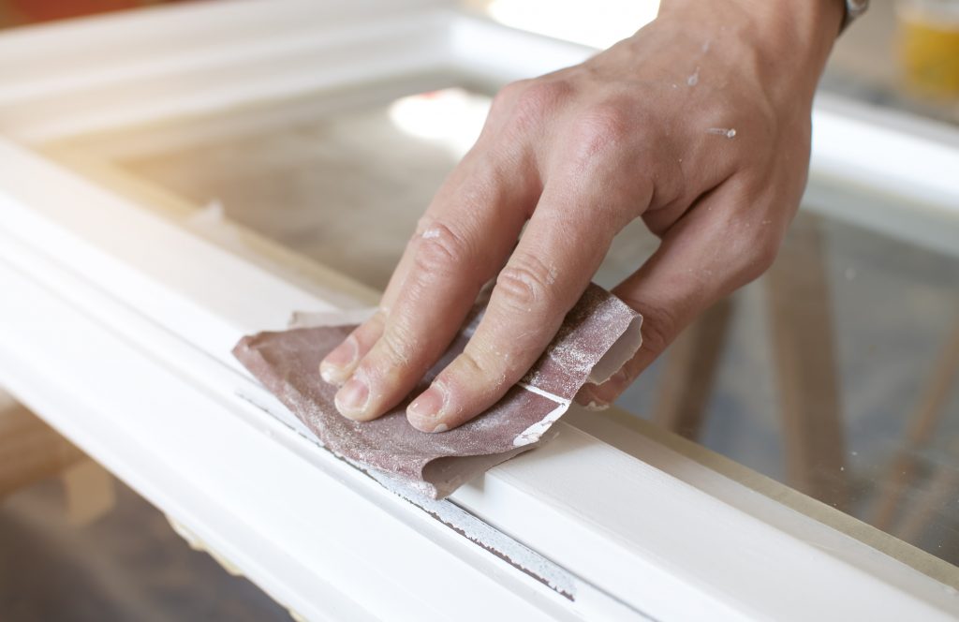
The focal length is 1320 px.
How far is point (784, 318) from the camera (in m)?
0.562
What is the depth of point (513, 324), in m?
0.391
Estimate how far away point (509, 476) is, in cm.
36.9
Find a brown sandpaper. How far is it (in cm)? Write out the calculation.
Pixel: (472, 439)
Edge pixels: (293, 411), (633, 353)
Apparent size = sqrt((633 - 293)^2 + (411 - 353)^2) = 345 px
Real size: about 10.2 cm
Distance from the camera = focal length * real size / apparent size = 1320 * 10.2 / 345 = 39.0 cm
